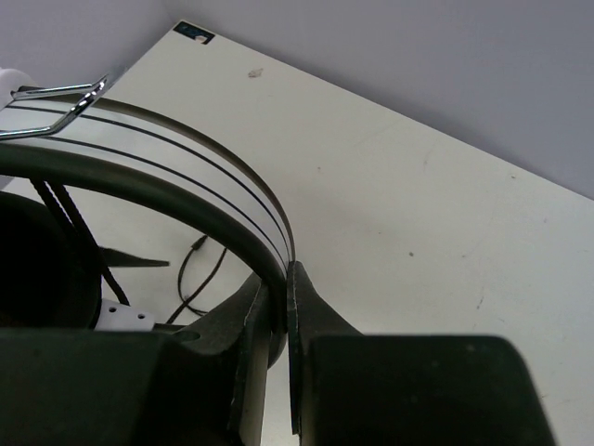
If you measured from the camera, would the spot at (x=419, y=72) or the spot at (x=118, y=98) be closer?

The spot at (x=419, y=72) is in front.

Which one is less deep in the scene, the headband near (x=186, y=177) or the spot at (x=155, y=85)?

That's the headband near (x=186, y=177).

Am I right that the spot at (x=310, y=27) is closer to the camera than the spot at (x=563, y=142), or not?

nope

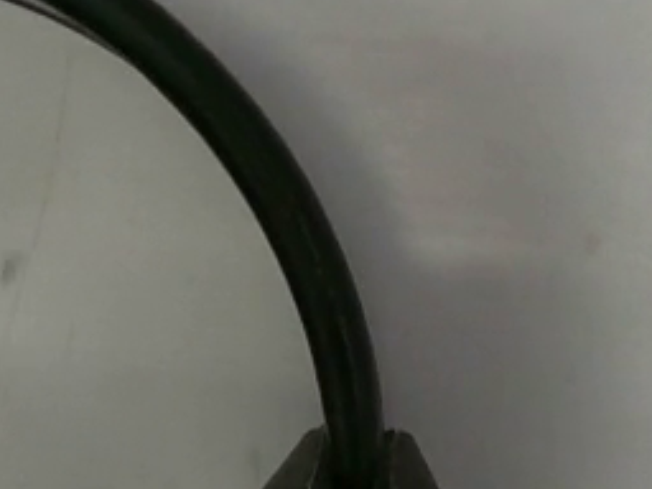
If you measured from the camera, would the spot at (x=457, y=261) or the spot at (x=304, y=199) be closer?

The spot at (x=304, y=199) is in front.

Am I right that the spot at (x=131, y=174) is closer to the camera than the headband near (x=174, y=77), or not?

nope

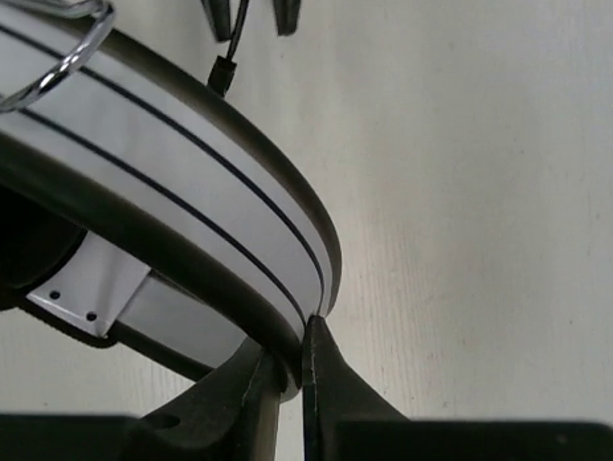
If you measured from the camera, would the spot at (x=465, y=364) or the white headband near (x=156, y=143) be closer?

The white headband near (x=156, y=143) is in front.

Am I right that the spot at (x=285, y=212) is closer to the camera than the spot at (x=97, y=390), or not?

yep

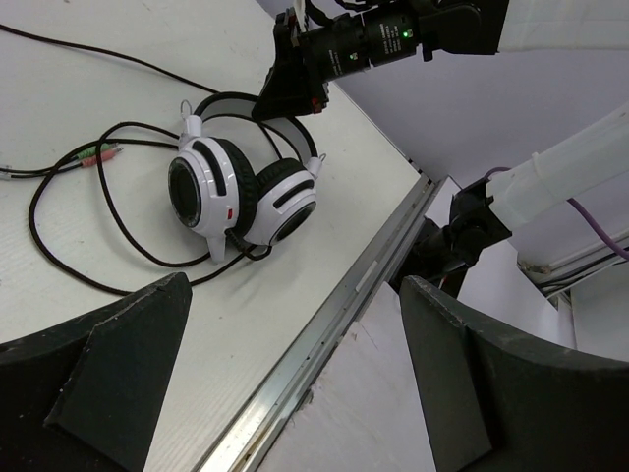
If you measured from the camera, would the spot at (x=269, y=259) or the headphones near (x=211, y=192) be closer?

The headphones near (x=211, y=192) is in front.

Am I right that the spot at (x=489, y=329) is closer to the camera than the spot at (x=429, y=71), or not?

yep

